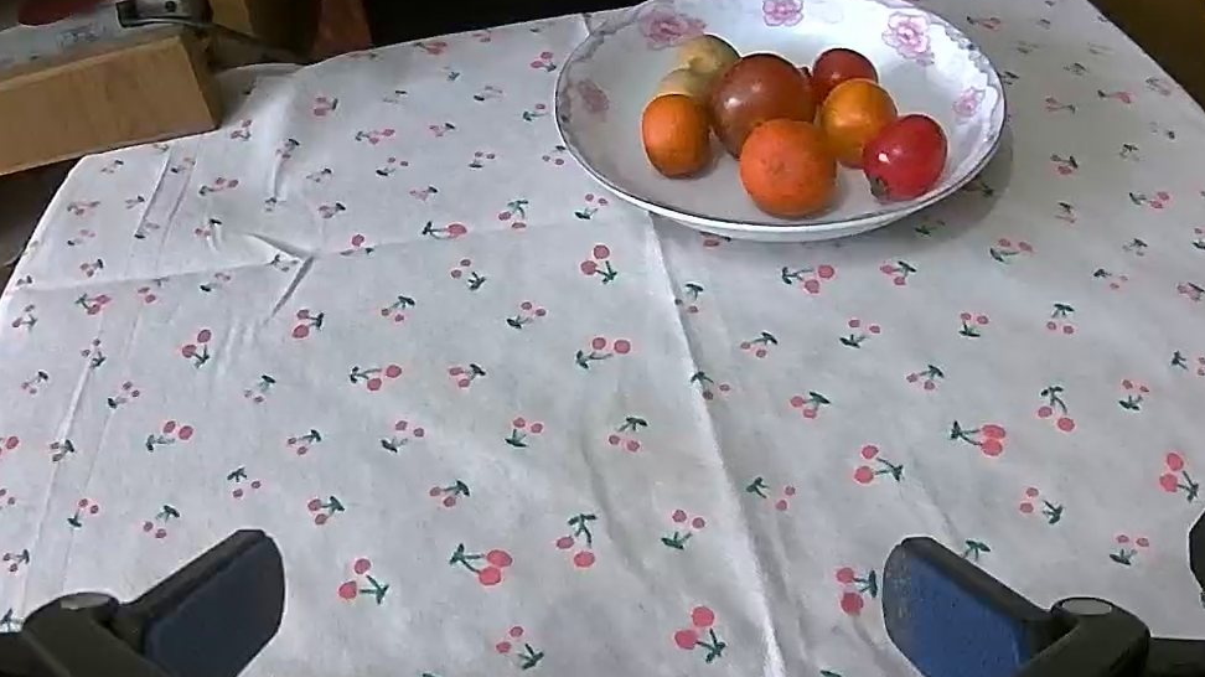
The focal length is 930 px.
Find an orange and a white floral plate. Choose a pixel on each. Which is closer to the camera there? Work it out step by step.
Orange: at (784, 158), depth: about 32.1 cm
White floral plate: at (929, 62), depth: about 37.6 cm
Comparison: 32.1 < 37.6
Closer to the camera: orange
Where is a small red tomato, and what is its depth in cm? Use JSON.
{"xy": [908, 158], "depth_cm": 31.6}
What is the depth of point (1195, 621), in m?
0.210
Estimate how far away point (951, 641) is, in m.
0.115
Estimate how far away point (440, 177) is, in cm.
39.4
